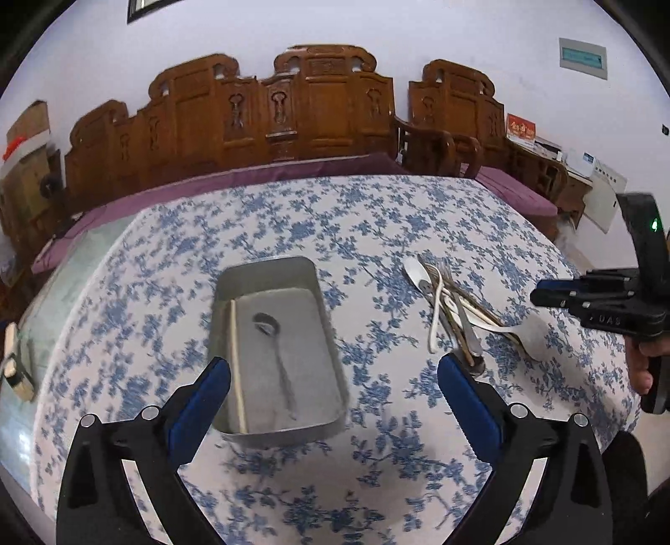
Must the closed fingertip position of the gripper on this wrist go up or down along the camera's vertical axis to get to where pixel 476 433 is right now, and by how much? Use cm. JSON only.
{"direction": "down", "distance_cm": 1.8}

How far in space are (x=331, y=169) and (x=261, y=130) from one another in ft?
1.44

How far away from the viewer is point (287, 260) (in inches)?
12.63

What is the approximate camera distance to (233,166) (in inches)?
44.67

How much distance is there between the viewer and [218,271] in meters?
0.38

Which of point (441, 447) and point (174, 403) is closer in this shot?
point (174, 403)

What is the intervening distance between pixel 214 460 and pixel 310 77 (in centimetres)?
144.6

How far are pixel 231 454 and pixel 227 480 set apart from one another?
2.8 centimetres

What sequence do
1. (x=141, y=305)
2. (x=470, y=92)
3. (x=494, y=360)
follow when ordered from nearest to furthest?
1. (x=494, y=360)
2. (x=141, y=305)
3. (x=470, y=92)

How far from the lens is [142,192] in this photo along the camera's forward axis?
104.9cm

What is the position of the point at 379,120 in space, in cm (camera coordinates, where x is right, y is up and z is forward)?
(23.3, 86.3, 113.9)

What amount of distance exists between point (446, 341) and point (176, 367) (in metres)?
0.33

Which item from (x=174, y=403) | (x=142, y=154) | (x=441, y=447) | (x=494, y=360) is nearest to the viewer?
(x=174, y=403)

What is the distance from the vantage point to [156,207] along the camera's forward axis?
23.11 inches

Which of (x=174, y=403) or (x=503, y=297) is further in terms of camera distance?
(x=503, y=297)

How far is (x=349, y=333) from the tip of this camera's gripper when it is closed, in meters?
0.17

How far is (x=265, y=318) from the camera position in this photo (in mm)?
311

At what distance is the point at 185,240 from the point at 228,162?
2.906 ft

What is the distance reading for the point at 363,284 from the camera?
0.36 metres

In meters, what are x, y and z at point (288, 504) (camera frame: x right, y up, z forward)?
(-0.040, -0.189, 0.159)

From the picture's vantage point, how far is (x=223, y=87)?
0.92 m

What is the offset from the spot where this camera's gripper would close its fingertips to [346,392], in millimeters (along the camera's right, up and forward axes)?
(12, -70, 108)

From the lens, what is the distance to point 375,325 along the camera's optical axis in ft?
1.01

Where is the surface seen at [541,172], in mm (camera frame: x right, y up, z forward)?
(1161, 631, 995)

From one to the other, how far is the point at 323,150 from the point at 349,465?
1.30 meters

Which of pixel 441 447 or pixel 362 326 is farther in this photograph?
pixel 362 326

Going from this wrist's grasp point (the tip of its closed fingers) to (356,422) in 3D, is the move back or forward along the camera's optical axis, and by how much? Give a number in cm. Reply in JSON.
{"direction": "forward", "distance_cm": 9.0}
